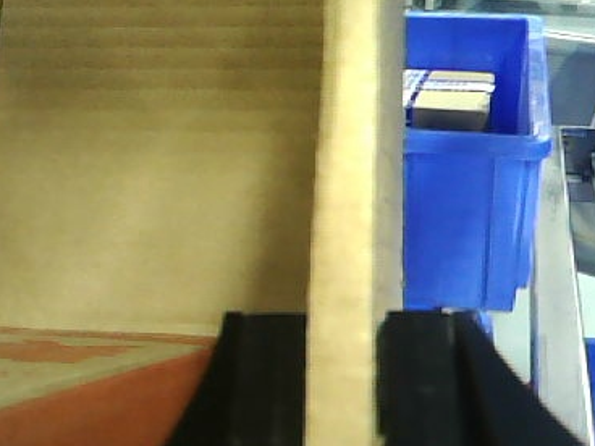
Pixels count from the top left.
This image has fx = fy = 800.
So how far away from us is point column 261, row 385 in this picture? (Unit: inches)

Somewhere near 3.8 in.

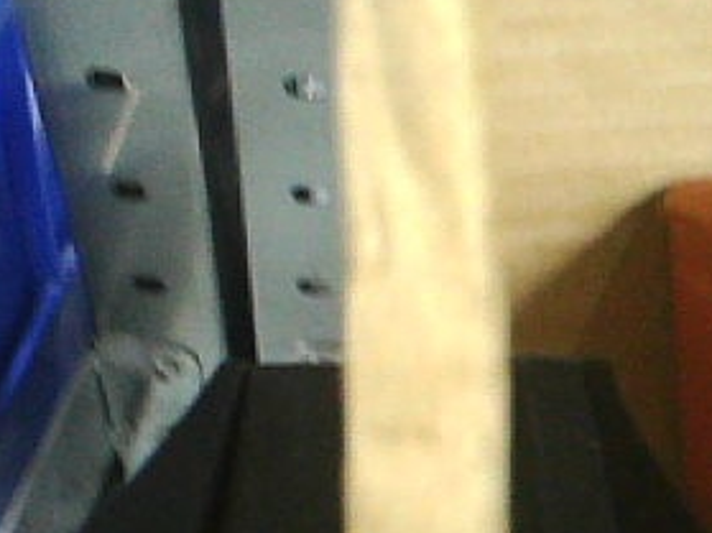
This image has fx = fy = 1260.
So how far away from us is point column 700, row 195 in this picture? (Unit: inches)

Somewhere near 9.1 in.

